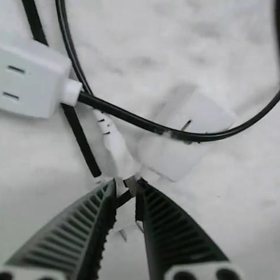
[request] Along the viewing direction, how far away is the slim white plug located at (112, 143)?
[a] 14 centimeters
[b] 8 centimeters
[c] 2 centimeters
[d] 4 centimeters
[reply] [a]
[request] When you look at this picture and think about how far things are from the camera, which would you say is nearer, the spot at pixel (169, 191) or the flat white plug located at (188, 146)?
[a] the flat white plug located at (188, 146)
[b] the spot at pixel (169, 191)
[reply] [a]
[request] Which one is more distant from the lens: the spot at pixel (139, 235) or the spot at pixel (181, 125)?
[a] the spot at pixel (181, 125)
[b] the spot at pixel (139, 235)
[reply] [b]
